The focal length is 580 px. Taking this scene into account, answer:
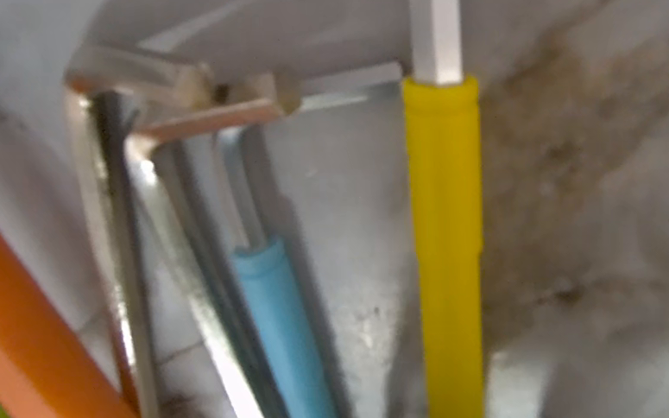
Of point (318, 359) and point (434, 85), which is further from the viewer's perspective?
point (318, 359)

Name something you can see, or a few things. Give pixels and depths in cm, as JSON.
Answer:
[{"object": "yellow hex key", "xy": [446, 244], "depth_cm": 7.6}]

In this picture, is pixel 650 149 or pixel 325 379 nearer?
pixel 650 149

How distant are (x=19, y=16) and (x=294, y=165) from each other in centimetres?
4.2

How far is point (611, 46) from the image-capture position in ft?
0.216

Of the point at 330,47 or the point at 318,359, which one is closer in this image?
the point at 330,47

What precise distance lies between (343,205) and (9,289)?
4.7cm

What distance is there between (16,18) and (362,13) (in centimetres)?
4.9

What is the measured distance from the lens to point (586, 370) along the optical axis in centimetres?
8.8

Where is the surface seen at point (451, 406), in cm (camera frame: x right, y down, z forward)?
(1.8, 2.7, 8.7)

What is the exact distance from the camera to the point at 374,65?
7.7 centimetres

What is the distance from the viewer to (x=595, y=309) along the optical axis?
0.082m

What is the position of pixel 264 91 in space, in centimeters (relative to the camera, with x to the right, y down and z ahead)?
(-0.8, -1.4, 7.6)

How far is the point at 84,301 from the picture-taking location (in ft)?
0.366

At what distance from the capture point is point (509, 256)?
8.3 cm

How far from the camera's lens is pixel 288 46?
0.080m

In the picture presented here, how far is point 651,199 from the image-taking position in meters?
0.073

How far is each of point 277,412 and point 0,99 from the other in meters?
0.063
